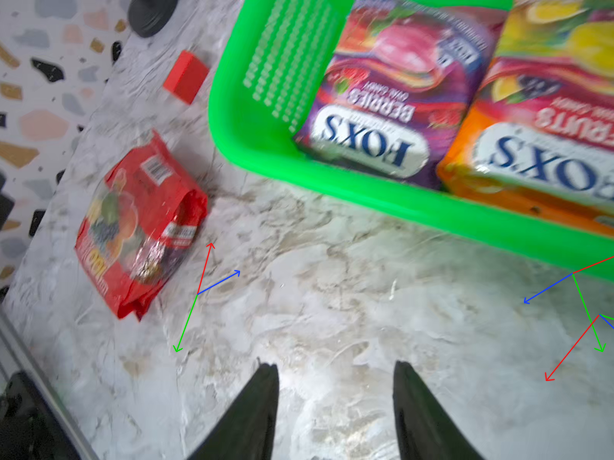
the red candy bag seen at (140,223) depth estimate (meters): 0.286
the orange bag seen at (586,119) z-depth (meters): 0.155
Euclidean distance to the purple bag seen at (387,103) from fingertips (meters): 0.179
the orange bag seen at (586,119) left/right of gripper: right
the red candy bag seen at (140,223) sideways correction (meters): left: 0.219
